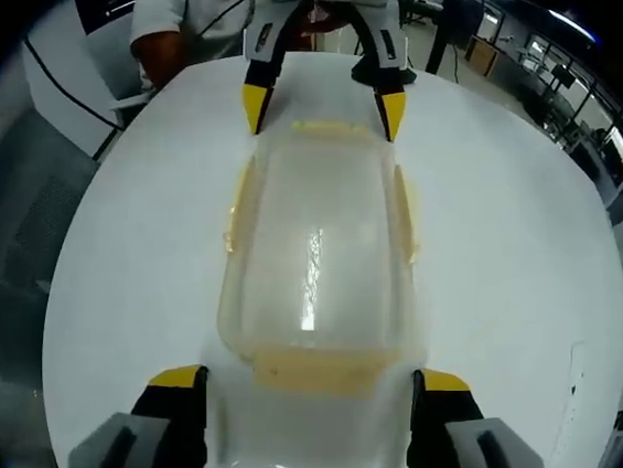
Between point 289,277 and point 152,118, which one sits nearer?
point 289,277

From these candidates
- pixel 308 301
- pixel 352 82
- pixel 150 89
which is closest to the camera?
pixel 308 301

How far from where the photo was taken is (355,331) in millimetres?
121

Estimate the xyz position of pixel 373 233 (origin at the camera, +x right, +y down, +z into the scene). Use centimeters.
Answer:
(4.1, -0.1, 15.1)

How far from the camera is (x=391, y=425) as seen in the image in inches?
3.74

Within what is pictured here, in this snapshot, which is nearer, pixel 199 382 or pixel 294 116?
pixel 199 382

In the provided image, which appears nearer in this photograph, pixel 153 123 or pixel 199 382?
pixel 199 382

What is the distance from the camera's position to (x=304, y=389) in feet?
0.346

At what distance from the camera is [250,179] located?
0.562ft

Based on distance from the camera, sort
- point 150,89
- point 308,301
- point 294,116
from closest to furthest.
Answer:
point 308,301, point 294,116, point 150,89

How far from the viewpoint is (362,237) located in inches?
5.86

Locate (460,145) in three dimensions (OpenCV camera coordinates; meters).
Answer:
(0.165, -0.104, 0.208)

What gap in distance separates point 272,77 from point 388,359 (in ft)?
0.711

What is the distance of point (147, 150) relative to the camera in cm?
19.8

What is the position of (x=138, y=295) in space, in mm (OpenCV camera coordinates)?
(-124, 40, 128)

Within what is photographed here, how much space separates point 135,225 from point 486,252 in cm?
29.0

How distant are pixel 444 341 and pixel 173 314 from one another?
0.176 meters

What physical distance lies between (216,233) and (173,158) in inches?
4.24

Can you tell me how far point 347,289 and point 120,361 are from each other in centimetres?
16.9

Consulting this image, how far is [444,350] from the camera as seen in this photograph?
116 millimetres

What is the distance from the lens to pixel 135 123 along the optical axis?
0.766 ft

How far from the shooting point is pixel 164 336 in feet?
0.382

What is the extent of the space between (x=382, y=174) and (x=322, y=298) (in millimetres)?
108
